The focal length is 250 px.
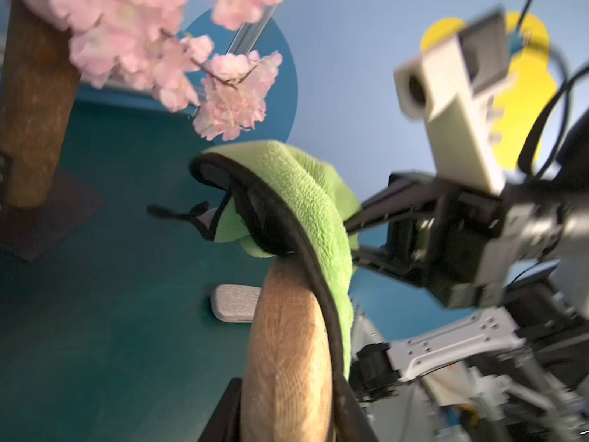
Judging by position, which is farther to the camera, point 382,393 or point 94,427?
point 382,393

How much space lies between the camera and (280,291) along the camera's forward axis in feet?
0.290

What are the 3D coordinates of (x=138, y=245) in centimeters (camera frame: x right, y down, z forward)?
(-24.5, 3.7, 38.0)

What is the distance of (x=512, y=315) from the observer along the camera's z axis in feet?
1.212

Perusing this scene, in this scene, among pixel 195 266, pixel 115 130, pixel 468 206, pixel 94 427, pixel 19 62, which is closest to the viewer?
pixel 468 206

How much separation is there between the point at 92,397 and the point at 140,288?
13.1 centimetres

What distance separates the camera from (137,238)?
0.385 metres

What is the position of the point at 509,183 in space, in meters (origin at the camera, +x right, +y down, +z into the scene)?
(0.126, -0.020, 0.152)

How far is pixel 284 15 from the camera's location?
2.091 feet

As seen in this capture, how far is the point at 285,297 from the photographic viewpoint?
0.283ft

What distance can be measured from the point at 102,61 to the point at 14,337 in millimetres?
265

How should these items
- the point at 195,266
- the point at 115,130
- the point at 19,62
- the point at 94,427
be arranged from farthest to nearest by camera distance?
the point at 115,130
the point at 195,266
the point at 94,427
the point at 19,62

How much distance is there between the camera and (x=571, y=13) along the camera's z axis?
0.507 meters

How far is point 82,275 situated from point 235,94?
29.1cm

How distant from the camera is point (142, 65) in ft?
0.681

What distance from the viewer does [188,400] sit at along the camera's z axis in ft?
0.999

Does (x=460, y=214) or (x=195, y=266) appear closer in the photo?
(x=460, y=214)

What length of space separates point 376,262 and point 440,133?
0.279ft

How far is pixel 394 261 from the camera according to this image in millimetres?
174

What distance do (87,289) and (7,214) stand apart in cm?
12.1

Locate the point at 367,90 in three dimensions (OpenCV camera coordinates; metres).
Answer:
(0.175, -0.290, 0.625)

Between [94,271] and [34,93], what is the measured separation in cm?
19.6

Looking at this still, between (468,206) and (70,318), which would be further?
(70,318)
